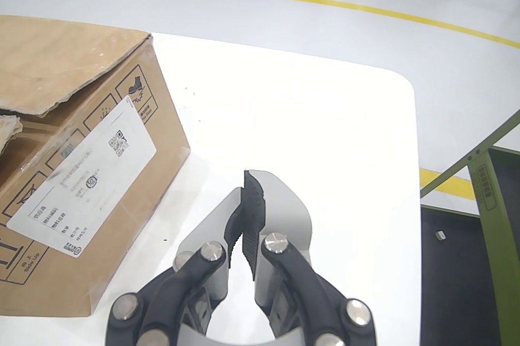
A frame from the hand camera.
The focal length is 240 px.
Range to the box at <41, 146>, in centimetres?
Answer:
Roughly 14.7 centimetres.
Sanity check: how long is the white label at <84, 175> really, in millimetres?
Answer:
Roughly 125 millimetres.
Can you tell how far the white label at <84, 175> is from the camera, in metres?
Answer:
Roughly 0.182 metres.
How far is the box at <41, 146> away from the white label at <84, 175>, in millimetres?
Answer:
Roughly 39 millimetres.
